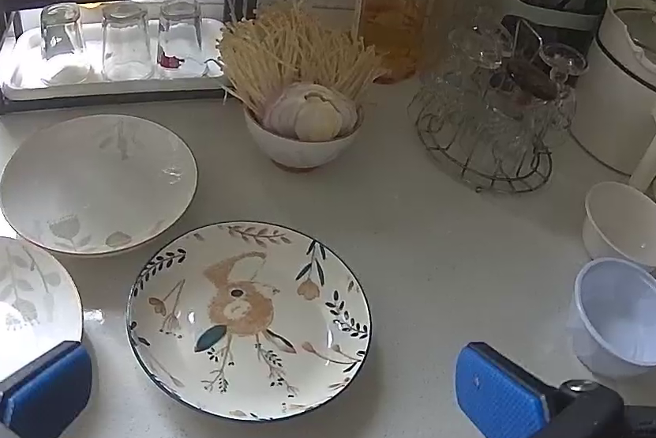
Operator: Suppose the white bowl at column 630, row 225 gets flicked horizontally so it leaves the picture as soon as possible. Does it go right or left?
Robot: right
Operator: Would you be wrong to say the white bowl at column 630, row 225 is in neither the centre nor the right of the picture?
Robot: yes
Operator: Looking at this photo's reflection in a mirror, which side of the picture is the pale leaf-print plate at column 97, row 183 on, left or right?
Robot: right
